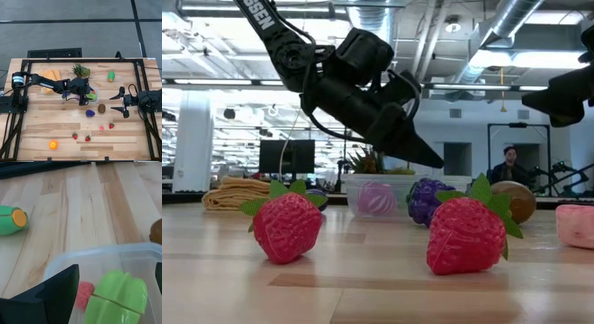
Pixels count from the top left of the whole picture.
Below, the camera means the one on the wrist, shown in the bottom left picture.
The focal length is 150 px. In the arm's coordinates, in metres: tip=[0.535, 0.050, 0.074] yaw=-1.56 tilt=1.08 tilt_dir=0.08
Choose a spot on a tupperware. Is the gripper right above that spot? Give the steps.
Tupperware: at (106, 254)
Going straight down, the gripper lands at: (118, 285)
Error right in the image ≈ -0.010 m
Error up in the image ≈ 0.030 m
Image right, in the arm's axes = (cos(yaw), sin(yaw)) = (cos(-1.56), sin(-1.56)) = (0.011, -1.000)
Image up, in the arm's axes = (-sin(yaw), cos(yaw)) = (1.000, 0.011)
Move = error right × image right + error up × image up = -0.010 × (0.011, -1.000) + 0.030 × (1.000, 0.011) = (0.030, 0.010) m
New position = tip + move = (0.535, 0.050) + (0.030, 0.010) = (0.565, 0.060) m
Length of the move = √(0.030² + 0.010²) = 0.032 m
Lined up (within 0.02 m)? 0.032 ≥ 0.02, so no
